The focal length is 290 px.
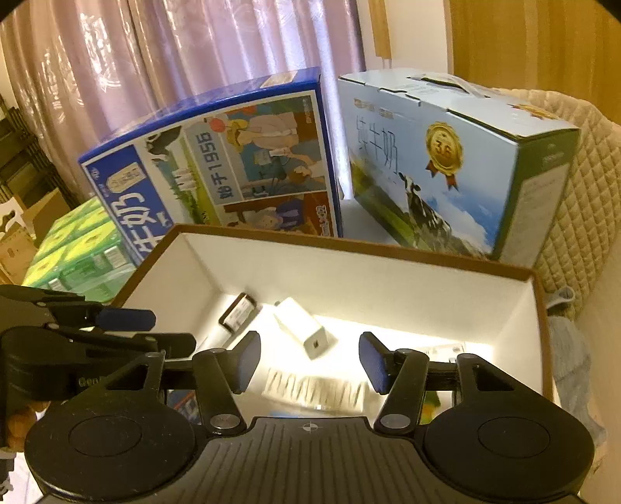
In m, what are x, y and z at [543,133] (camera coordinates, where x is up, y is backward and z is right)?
(0.095, -0.139, 0.165)

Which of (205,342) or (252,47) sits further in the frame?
(252,47)

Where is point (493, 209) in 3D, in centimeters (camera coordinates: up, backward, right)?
(4.5, -18.5, 13.8)

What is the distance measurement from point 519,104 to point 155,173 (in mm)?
367

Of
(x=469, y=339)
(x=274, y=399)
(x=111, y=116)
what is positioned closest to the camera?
(x=274, y=399)

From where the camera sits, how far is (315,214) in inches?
11.63

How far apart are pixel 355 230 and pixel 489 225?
23.2 centimetres

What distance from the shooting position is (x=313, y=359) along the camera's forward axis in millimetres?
282

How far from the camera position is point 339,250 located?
23.0cm

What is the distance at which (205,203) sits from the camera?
288 mm

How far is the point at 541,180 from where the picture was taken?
0.17 m

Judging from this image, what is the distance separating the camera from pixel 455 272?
198 millimetres

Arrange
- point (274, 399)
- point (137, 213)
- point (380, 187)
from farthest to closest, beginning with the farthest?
point (380, 187), point (137, 213), point (274, 399)

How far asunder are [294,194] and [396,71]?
0.737 feet

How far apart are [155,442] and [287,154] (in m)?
0.24

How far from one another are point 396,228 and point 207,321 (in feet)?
0.87

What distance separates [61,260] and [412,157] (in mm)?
512

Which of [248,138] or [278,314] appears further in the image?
[278,314]

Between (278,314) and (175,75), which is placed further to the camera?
(175,75)

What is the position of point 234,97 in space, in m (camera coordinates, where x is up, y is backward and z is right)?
(0.142, -0.206, -0.063)

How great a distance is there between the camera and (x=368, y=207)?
1.392 ft

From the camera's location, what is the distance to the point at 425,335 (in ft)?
0.89

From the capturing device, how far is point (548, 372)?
12.3 cm
